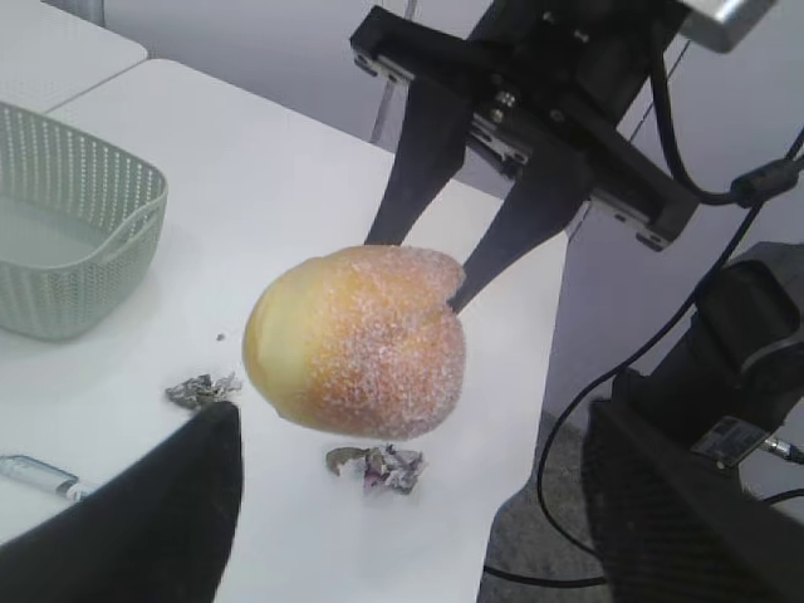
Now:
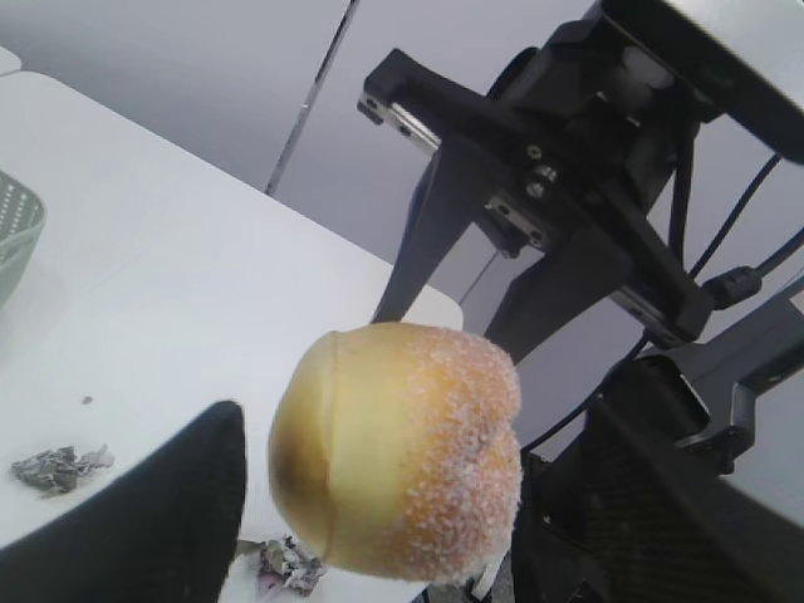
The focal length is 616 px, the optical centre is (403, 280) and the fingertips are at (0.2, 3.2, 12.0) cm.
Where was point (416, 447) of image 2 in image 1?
[319, 331]
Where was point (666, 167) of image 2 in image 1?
[638, 74]
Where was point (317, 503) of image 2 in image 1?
[260, 374]
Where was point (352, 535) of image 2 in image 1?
[281, 393]
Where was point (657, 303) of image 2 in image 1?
[643, 207]
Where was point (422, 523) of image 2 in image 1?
[327, 383]
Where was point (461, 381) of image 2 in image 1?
[371, 283]
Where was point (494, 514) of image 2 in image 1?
[408, 383]
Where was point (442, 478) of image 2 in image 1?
[342, 352]
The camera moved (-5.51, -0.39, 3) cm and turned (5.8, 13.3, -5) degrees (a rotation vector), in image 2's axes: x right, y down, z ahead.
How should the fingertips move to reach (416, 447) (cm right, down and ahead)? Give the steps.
Match in image 1: (319, 331)
Lens distortion: small
With the camera's turn undone = (319, 331) rotated by (-5.8, -13.3, 5) degrees = (156, 385)
Shift in x = 156 - 416 = -260 px
Pixels from centre = 156 - 403 = -247 px
Depth = (focal length * move right - pixels from centre * move ahead) / shift = (616 * (-5.51) - (-247) * 3) / (-260) = (-3394.16 - (-741)) / (-260) = -2653.16 / (-260) = 10.2 cm
Right of the camera = (x - centre x) * depth / focal length = (416 - 403) * 10.2 / 616 = 0.2 cm
Down from the camera = (y - centre y) * depth / focal length = (447 - 280) * 10.2 / 616 = 2.8 cm
From the fingertips = (right, down, depth) - fingertips = (0.2, 2.8, 10.2) - (0.2, 3.2, 12.0) = (0.0, -0.4, -1.8) cm
If I closed now, would that point be between the fingertips? maybe
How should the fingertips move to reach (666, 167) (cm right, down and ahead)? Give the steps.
Match in image 1: (638, 74)
Lens distortion: small
With the camera's turn undone = (638, 74) rotated by (-5.8, -13.3, 5) degrees = (494, 165)
Shift in x = 494 - 666 = -172 px
Pixels from centre = 494 - 403 = 91 px
Depth = (focal length * move right - pixels from centre * move ahead) / shift = (616 * (-5.51) - 91 * 3) / (-172) = (-3394.16 - 273) / (-172) = -3667.16 / (-172) = 21.3 cm
Right of the camera = (x - centre x) * depth / focal length = (666 - 403) * 21.3 / 616 = 9.1 cm
Down from the camera = (y - centre y) * depth / focal length = (167 - 280) * 21.3 / 616 = -3.9 cm
From the fingertips = (right, down, depth) - fingertips = (9.1, -3.9, 21.3) - (0.2, 3.2, 12.0) = (8.9, -7.1, 9.3) cm
If I closed now, would that point be between the fingertips? no
